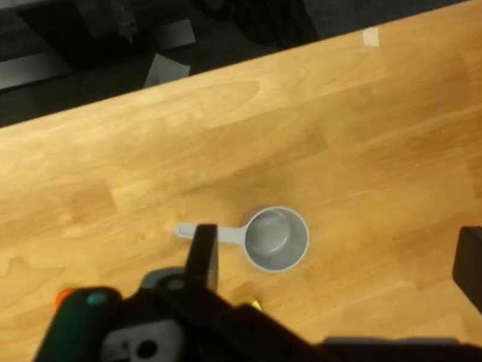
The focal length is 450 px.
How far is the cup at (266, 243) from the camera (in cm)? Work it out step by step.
Physical size: about 8.5 cm
Opposite edges: (255, 214), (278, 272)
Size in the image = sqrt((278 - 255)^2 + (272 - 214)^2) = 62 px
Distance from the camera = focal length * physical size / size in the image = 450 * 8.5 / 62 = 61.7 cm
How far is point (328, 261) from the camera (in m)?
0.644
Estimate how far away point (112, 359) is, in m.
0.103
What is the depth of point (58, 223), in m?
0.558
